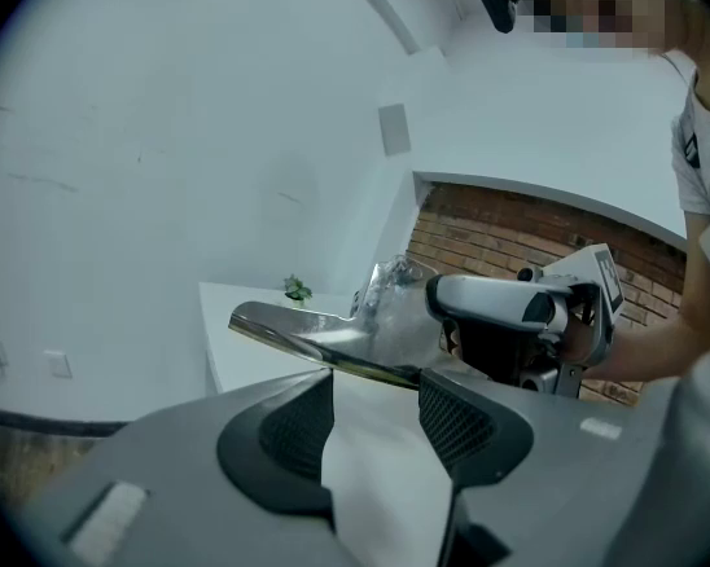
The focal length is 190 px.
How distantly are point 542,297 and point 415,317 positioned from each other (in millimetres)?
83

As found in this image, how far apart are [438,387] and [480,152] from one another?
0.877 m

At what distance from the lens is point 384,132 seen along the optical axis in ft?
2.444

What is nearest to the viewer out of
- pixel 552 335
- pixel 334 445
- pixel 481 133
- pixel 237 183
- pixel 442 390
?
pixel 442 390

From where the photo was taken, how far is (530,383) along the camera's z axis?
0.108 metres

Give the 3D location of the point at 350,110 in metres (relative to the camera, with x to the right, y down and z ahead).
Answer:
(-0.032, -0.674, 0.613)

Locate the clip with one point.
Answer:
[310, 335]

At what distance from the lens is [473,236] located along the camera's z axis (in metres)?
0.715

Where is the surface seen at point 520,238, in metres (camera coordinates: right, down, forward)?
(0.629, -0.171, 0.589)

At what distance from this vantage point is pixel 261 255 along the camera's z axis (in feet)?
2.062

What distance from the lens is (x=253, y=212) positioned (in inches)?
22.08

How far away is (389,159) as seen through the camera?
0.801m

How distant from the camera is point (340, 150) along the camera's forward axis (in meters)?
0.665

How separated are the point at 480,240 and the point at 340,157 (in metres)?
0.652

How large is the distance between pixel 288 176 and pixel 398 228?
50.6 cm

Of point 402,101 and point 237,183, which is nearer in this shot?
point 237,183

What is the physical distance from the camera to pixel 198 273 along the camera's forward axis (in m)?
0.510

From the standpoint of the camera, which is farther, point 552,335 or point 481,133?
point 481,133
